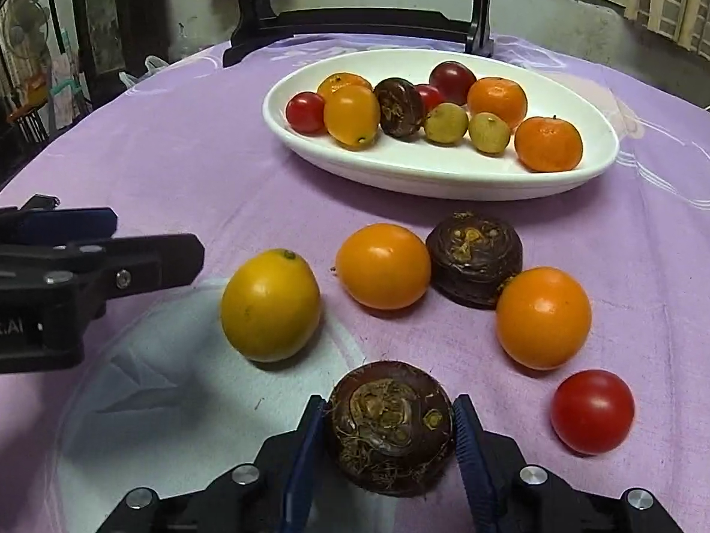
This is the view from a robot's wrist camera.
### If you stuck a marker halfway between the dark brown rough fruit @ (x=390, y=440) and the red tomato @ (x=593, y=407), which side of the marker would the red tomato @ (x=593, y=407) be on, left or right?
Right.

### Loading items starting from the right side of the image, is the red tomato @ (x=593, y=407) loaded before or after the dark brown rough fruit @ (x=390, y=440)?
Before.

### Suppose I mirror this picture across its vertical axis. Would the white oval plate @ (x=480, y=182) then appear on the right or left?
Left.

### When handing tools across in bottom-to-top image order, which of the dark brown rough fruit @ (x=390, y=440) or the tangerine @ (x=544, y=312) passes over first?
The dark brown rough fruit.

